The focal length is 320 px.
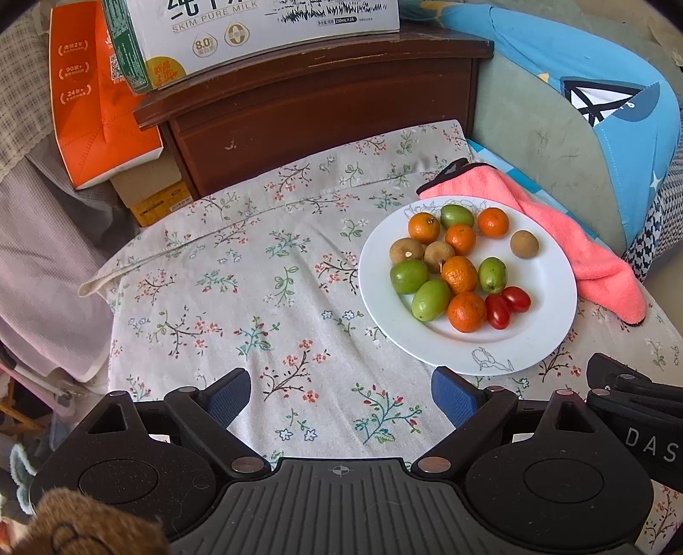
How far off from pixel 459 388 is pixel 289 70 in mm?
354

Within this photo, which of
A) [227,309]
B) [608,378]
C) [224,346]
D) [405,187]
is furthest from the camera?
[405,187]

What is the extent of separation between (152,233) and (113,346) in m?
0.154

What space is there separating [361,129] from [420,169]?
99 millimetres

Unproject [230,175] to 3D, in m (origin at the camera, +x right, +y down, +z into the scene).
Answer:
(-0.147, -0.157, 0.379)

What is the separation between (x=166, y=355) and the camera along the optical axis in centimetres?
26.7

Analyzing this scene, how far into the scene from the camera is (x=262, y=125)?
1.129 feet

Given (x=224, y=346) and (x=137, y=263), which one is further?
(x=137, y=263)

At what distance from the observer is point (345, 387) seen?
0.233m

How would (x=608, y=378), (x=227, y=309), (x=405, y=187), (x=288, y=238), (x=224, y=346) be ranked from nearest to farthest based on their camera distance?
(x=608, y=378) → (x=224, y=346) → (x=227, y=309) → (x=288, y=238) → (x=405, y=187)

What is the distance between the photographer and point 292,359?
9.95 inches

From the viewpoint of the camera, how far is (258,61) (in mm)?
277

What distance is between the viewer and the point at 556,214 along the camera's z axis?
0.939 feet

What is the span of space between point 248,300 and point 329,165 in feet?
0.660

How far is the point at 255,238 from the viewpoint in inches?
13.75

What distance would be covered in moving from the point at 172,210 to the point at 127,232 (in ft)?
0.340

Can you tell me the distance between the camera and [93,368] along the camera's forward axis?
0.480 metres

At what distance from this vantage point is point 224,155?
356 millimetres

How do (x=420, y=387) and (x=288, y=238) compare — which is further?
(x=288, y=238)

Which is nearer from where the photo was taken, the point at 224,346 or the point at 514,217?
the point at 224,346

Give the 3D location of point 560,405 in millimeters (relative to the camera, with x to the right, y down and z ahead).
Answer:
(67, 34, 77)

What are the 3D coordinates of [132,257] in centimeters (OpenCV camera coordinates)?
(-27.2, -4.8, 34.5)

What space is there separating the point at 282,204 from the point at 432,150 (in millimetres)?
227
